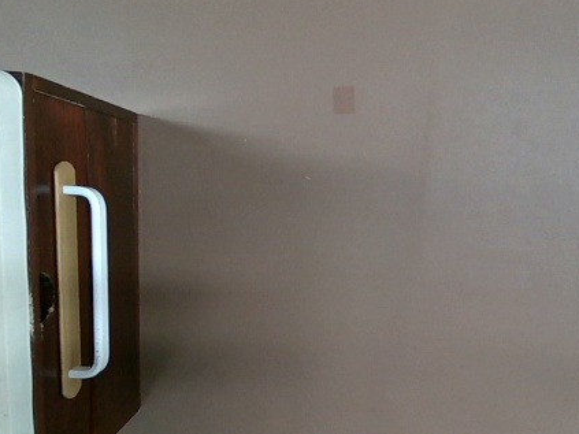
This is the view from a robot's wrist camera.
Could you estimate how far pixel (259, 334) is from the camera? In metres, please. Tell me briefly. Answer: I'd estimate 0.617 m.
For this image, determine the depth of pixel (100, 106). In metres, please. Tell me briefly. Answer: 0.536 m from the camera.
Distance of pixel (546, 95) from the lens? In metres, please. Tell me briefly. Answer: I'd say 0.562 m.
What's the range from the camera to pixel (494, 185)? In metres, please. Tell me briefly. Answer: Close to 0.574 m.
What is the depth value of pixel (104, 407)? In metres, please. Tell me briefly. Answer: Depth: 0.542 m.
distance camera pixel (372, 200)
In metres, please. Tell me briefly. Answer: Close to 0.591 m.
Where along the depth axis is pixel (278, 111), counting from the camera? In metres, please. Tell me briefly. Answer: It's 0.597 m away.
